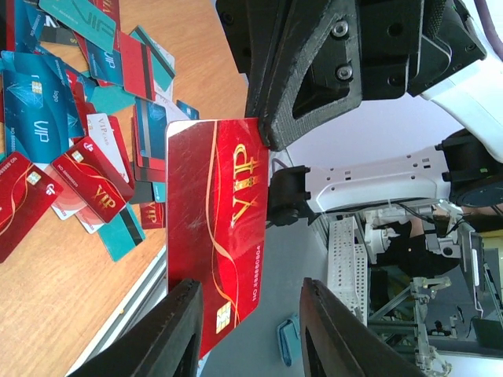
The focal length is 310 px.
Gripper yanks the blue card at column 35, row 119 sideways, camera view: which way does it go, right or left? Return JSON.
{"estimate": "right"}
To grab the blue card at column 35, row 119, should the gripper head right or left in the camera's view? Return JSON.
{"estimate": "left"}
